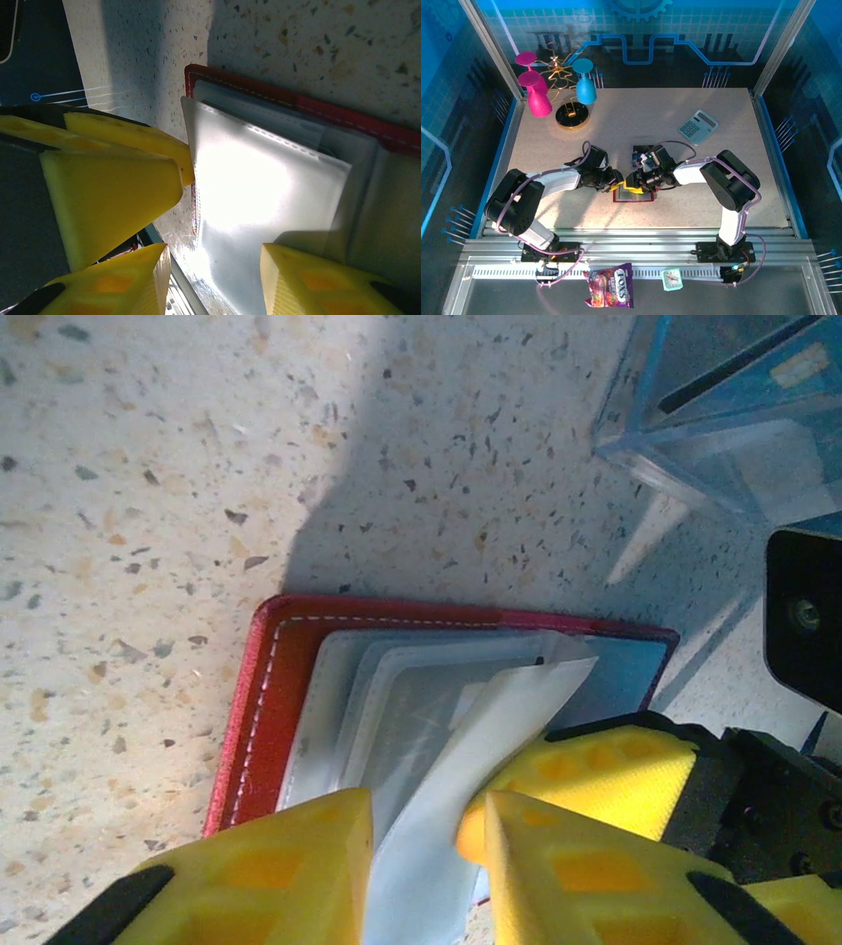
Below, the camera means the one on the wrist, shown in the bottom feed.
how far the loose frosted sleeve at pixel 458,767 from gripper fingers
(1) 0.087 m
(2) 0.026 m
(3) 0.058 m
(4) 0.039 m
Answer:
(2)
